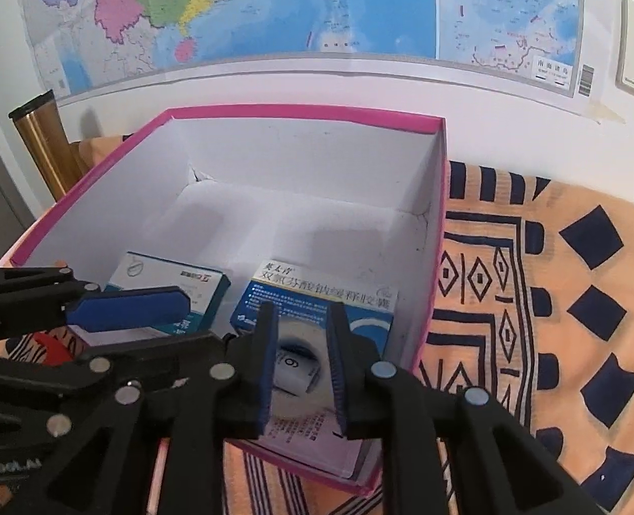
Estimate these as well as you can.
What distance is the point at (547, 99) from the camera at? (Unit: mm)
approximately 192 mm

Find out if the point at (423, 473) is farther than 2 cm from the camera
yes

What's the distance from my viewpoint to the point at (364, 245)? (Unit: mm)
approximately 280 mm

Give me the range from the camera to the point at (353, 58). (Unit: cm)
approximately 24 cm

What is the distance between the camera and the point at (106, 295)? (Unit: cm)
approximately 12 cm

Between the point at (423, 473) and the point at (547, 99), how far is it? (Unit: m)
approximately 0.29 m

